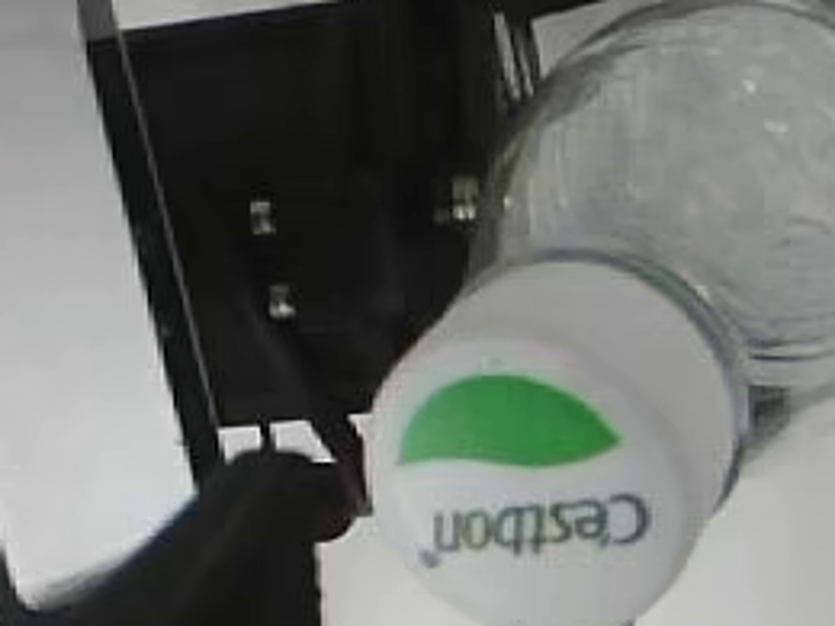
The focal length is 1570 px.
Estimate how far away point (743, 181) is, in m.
0.19
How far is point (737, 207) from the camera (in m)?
0.19
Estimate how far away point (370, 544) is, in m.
0.39
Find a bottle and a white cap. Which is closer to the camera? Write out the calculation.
Bottle: at (717, 207), depth ≈ 18.6 cm
White cap: at (553, 438), depth ≈ 13.7 cm
Depths: 13.7 < 18.6
Answer: white cap
